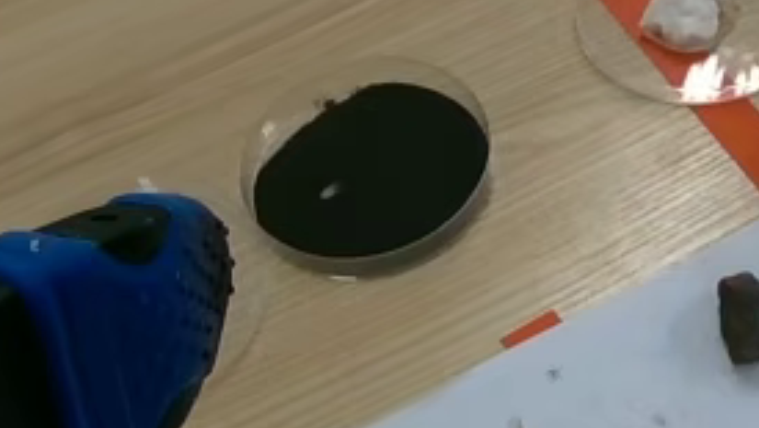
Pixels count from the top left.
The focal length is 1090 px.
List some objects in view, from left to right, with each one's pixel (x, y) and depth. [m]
1. clear petri dish: [249, 302], 0.359 m
2. black powder: [379, 169], 0.383 m

